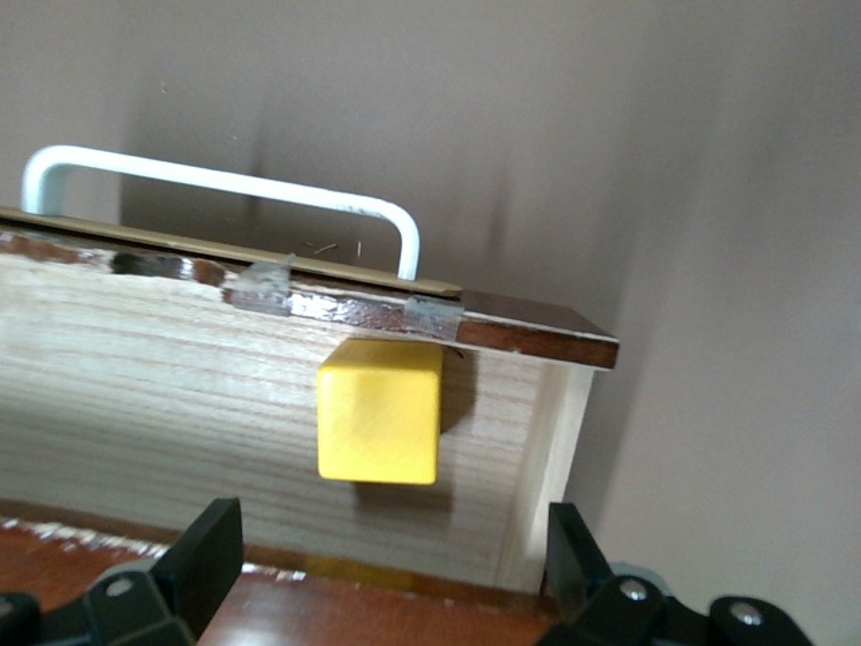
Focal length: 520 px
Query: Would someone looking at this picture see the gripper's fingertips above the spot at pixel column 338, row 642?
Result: Yes.
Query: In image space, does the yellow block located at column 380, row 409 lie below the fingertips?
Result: No.
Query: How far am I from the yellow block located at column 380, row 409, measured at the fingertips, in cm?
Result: 5.4 cm.
